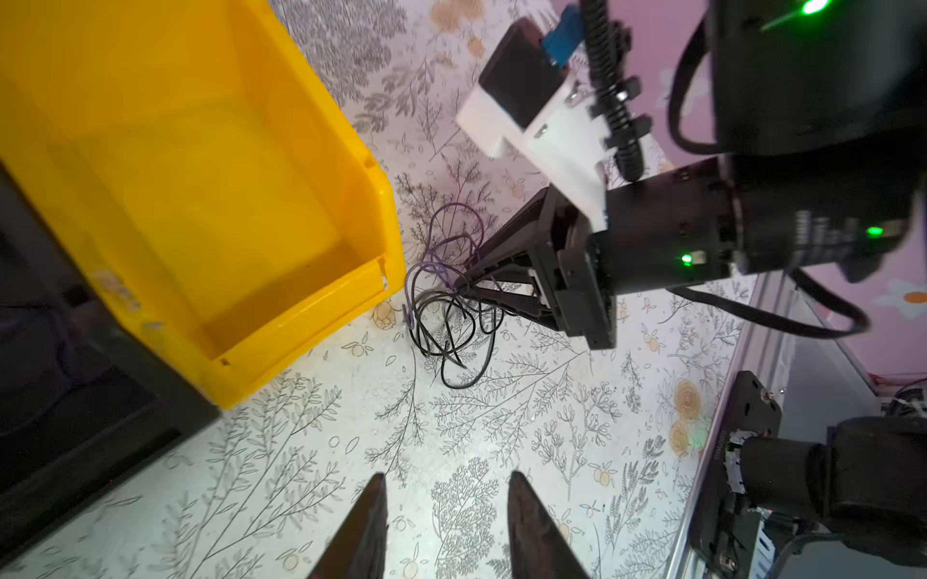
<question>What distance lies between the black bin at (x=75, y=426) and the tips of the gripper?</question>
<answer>Approximately 19.6 centimeters</answer>
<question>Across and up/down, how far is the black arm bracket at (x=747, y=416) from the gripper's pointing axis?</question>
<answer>Right by 31.4 centimeters, down by 17.0 centimeters</answer>
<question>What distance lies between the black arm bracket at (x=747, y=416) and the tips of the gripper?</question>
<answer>Approximately 40.5 centimeters</answer>
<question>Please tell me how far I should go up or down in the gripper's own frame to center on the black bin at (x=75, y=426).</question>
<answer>Down by 3.5 centimeters</answer>
